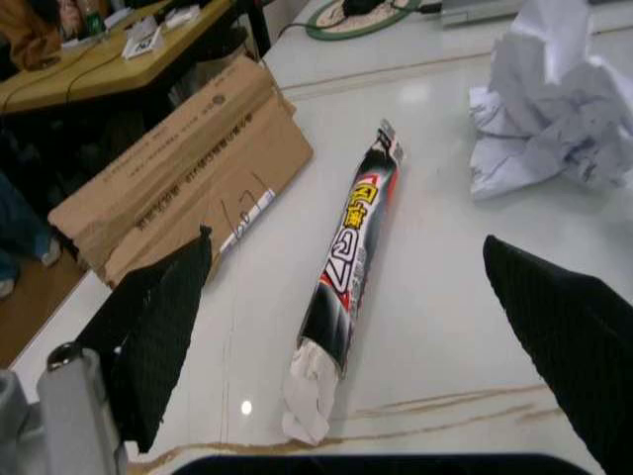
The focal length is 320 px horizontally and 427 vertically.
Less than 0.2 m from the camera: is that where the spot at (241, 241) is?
Nope.
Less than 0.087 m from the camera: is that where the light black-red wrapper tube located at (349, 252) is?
Nope.
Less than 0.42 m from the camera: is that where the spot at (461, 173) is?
Yep.
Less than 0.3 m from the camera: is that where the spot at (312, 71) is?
Nope.
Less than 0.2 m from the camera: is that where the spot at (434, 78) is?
Nope.
